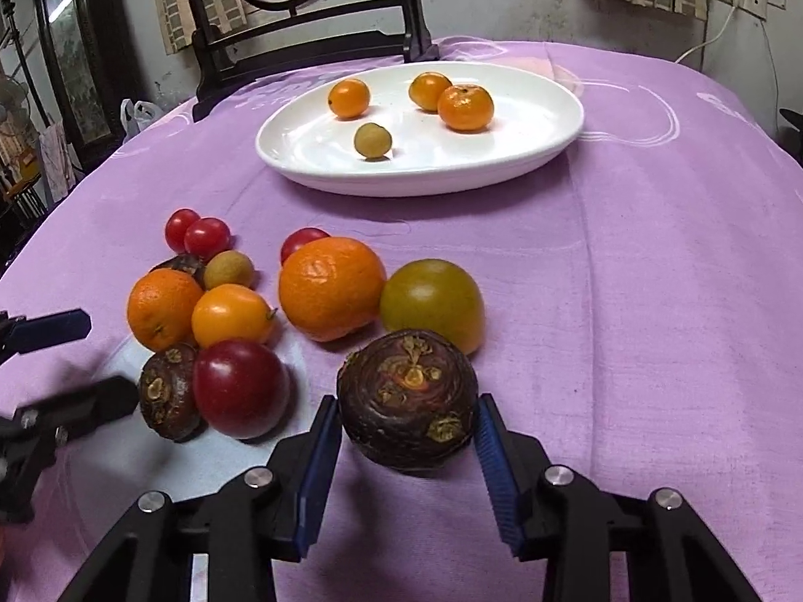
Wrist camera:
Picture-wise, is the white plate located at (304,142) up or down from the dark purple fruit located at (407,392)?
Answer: up
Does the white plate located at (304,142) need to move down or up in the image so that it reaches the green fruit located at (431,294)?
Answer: down
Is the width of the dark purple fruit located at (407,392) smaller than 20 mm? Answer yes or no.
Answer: no
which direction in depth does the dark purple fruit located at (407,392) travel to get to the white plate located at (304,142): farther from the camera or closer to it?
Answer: farther
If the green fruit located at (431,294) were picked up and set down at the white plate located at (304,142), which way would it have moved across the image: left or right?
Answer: left
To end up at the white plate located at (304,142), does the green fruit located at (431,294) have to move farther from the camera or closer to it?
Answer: farther
